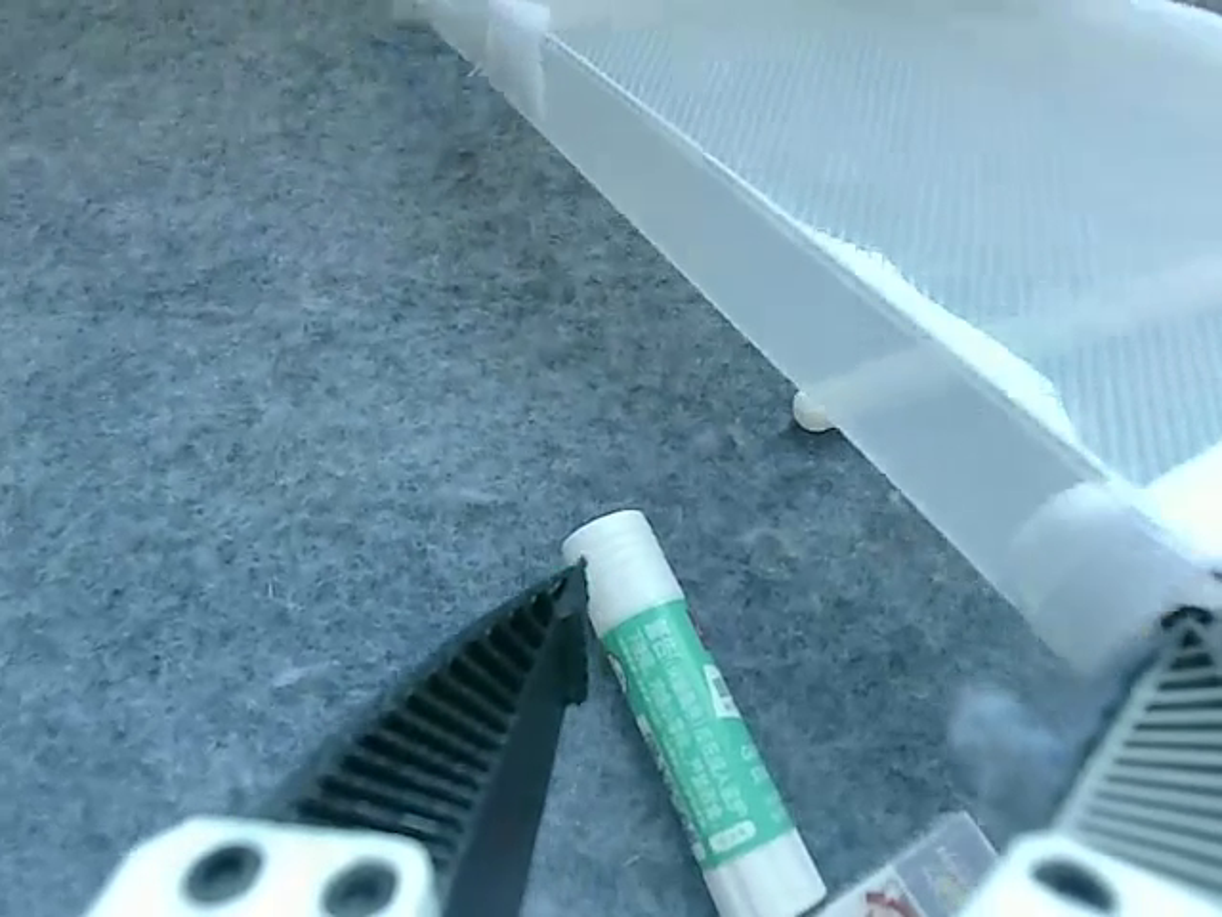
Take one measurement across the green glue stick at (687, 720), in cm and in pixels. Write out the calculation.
Actual span ≈ 1.9 cm
Opposite edges: (645, 741), (731, 699)
Span in pixels = √((731 − 645)² + (741 − 699)²) = 96 px
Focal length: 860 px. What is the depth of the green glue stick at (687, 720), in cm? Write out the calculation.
Depth = focal length × actual span ÷ span in pixels = 860 × 1.9 ÷ 96 = 17.0 cm
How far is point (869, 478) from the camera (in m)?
0.199
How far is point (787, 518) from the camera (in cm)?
19.7
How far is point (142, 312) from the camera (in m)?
0.229
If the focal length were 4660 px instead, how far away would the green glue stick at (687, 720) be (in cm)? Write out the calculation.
Depth = focal length × actual span ÷ span in pixels = 4660 × 1.9 ÷ 96 = 92.2 cm
